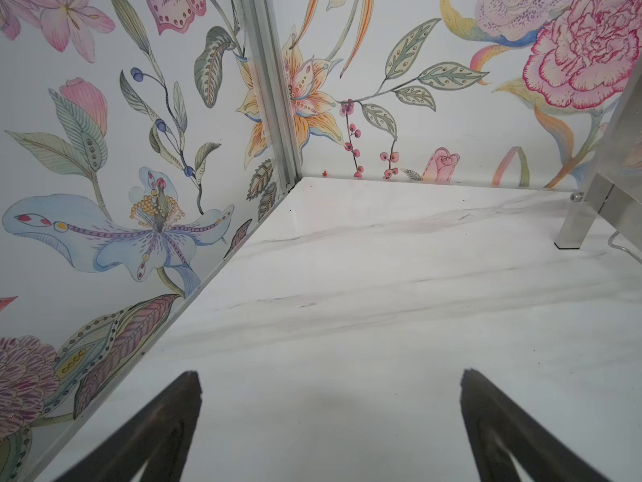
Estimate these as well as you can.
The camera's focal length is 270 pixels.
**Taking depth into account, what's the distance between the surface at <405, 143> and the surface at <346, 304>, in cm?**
30.4

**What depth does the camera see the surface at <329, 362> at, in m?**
0.220

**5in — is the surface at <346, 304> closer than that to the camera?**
no

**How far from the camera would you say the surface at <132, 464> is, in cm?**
6.7

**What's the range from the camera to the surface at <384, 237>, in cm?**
33.1

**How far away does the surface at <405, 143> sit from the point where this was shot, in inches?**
17.6

